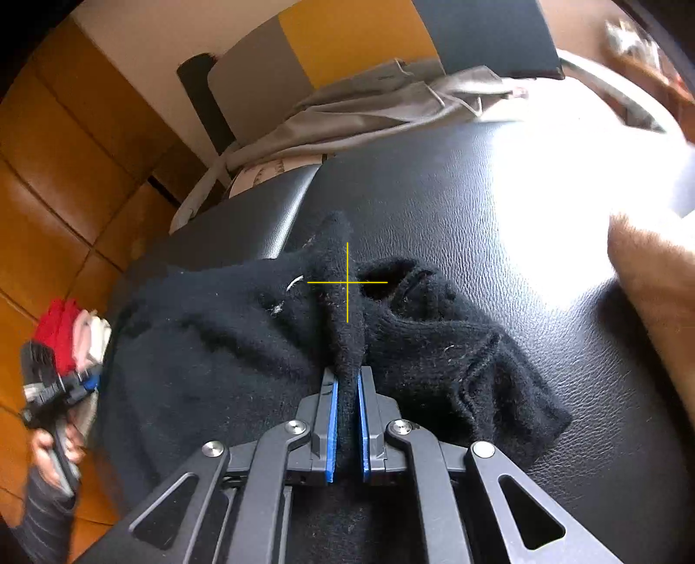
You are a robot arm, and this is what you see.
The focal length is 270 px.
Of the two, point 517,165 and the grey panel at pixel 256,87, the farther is the grey panel at pixel 256,87.
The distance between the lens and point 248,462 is 6.4 cm.
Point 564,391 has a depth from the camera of 8.6 cm.
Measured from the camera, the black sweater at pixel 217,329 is 16.7 cm away.
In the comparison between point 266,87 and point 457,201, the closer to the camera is point 457,201.
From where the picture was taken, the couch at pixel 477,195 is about 16.7 cm away.
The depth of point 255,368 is 15.4 cm.
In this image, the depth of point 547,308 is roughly 10.9 cm.
